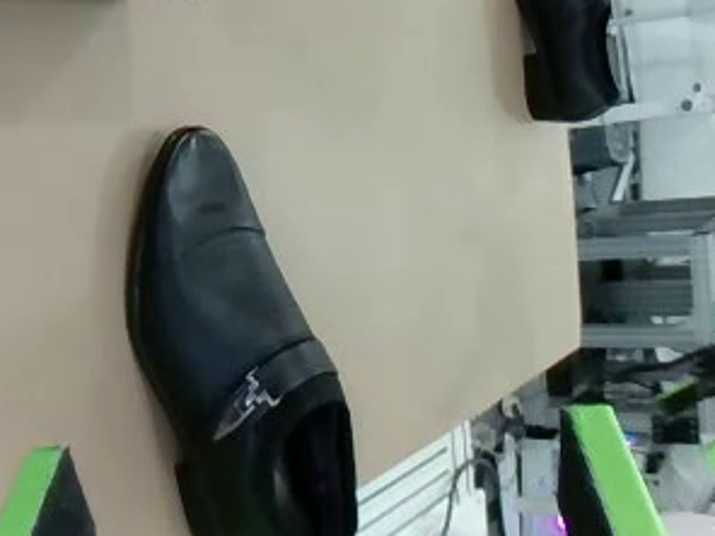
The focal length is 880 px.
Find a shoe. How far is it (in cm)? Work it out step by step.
Pixel: (245, 382)
Edges: (148, 382), (309, 330)
Apparent size = sqrt((309 - 148)^2 + (382 - 330)^2) = 169 px
True size: about 9.9 cm
Depth = focal length * true size / apparent size = 880 * 9.9 / 169 = 51.6 cm
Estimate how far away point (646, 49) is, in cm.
366.0
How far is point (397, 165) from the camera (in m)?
0.736
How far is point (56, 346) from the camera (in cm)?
46.2
